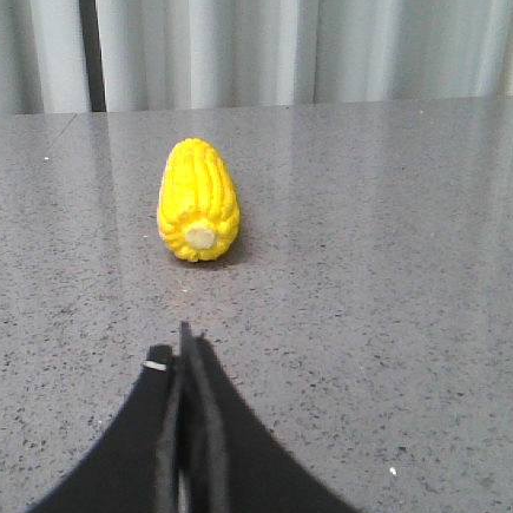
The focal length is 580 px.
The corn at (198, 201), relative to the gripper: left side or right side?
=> right
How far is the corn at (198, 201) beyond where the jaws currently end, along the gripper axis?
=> 23.3 centimetres
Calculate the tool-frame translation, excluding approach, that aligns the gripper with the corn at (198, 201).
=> right by 1.1 centimetres, down by 3.6 centimetres
